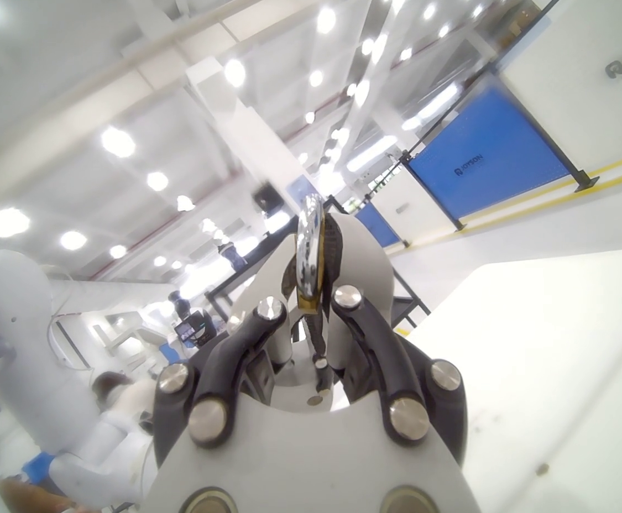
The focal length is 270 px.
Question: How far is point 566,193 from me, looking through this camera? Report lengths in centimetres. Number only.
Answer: 183.9

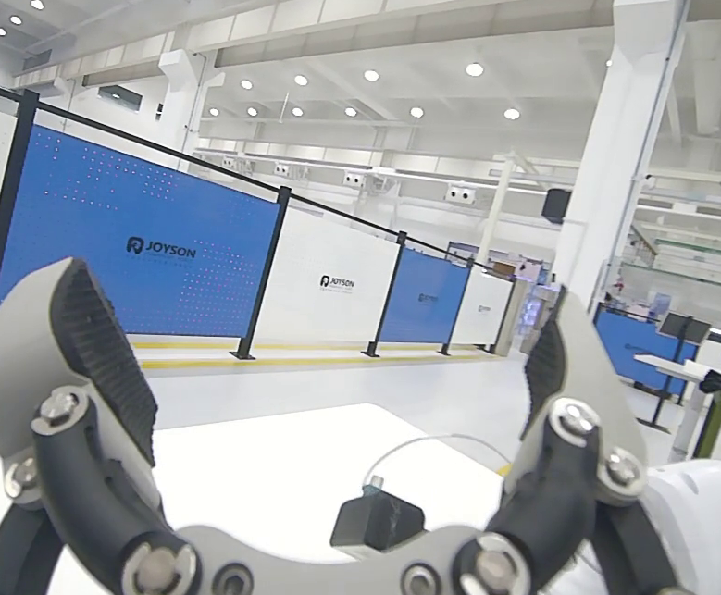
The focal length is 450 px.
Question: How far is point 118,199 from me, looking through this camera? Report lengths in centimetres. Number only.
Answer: 206.2

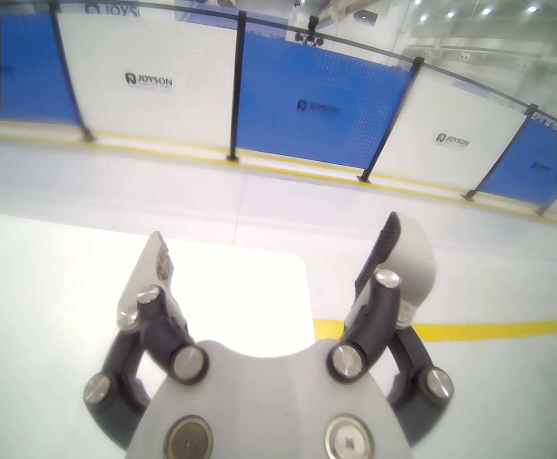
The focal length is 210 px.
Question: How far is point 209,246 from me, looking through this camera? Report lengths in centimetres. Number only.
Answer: 47.5

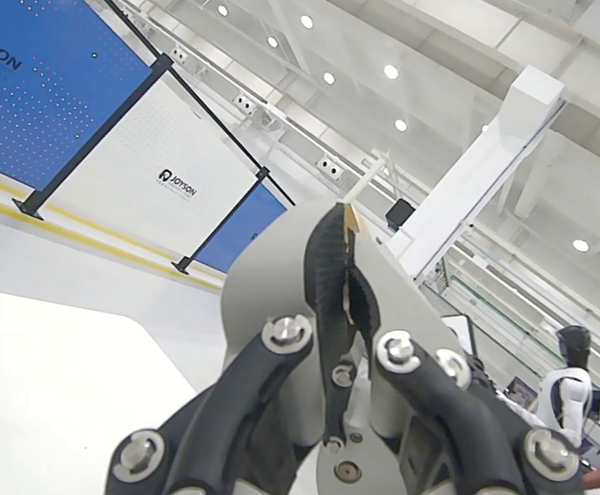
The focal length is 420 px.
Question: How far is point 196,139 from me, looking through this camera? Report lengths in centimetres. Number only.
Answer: 302.9

